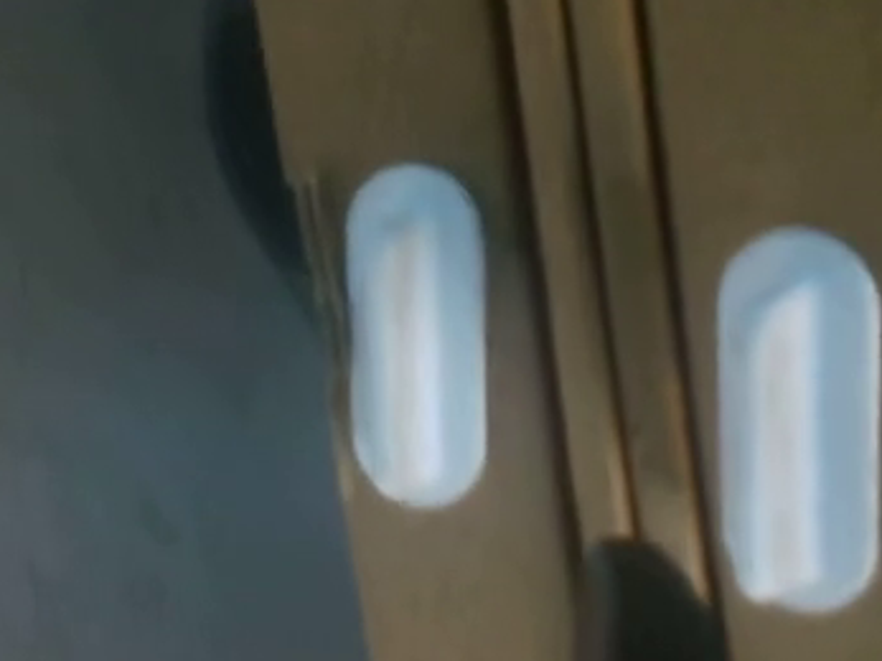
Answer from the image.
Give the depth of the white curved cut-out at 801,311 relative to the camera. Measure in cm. about 14.8 centimetres
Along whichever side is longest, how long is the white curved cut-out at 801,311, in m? about 0.039 metres
